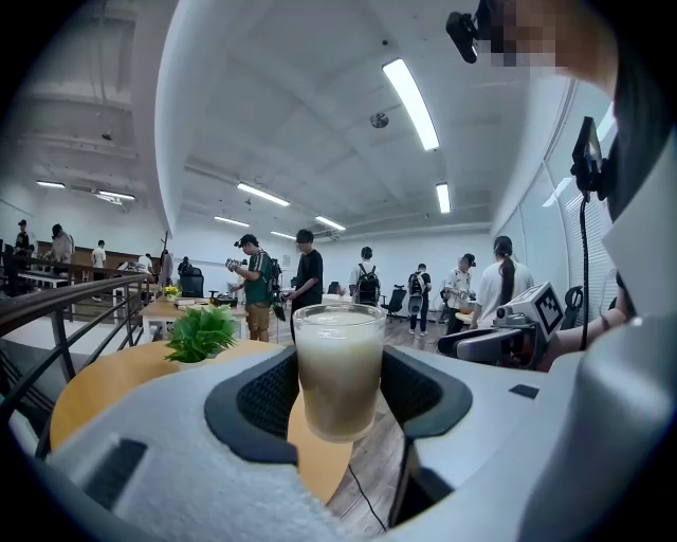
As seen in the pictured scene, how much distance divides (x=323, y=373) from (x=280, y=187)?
4.888m

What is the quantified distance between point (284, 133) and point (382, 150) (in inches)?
75.66

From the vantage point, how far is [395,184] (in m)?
3.792

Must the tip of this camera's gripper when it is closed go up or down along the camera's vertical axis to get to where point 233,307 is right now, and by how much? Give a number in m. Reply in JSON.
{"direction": "down", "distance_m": 0.391}

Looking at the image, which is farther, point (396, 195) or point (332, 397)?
point (396, 195)

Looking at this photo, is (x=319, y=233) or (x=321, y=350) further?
(x=319, y=233)

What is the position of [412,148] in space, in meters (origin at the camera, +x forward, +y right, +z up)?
(2.531, 1.441, 2.351)

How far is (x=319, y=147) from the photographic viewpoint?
2.736 meters

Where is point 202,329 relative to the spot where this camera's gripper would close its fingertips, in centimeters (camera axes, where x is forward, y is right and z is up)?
(27.9, -42.8, -13.6)

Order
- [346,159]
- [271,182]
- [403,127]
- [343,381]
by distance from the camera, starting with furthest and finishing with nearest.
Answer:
[271,182] → [346,159] → [403,127] → [343,381]

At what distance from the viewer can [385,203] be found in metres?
4.881

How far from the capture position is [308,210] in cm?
528.5

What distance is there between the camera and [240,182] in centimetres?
262.0

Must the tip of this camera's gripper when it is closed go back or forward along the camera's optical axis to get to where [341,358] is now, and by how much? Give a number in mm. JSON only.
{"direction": "back", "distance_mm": 40}

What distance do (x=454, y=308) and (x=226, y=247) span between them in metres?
7.294

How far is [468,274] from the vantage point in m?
2.096

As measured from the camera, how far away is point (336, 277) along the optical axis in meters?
6.314

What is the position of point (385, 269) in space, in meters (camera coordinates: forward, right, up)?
(5.259, 1.594, -0.026)

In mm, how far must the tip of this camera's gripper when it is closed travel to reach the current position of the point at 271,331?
3569

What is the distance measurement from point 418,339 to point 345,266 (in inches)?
151.10

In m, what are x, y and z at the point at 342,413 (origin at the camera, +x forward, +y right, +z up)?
(0.074, 0.002, -0.084)

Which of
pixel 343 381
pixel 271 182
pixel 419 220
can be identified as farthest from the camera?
pixel 419 220

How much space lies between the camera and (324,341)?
0.071 metres

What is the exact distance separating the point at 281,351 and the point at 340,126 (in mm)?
3300

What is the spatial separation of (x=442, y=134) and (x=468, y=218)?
8.456 ft

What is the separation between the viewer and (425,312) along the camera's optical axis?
10.598 ft

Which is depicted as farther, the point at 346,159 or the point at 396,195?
the point at 396,195
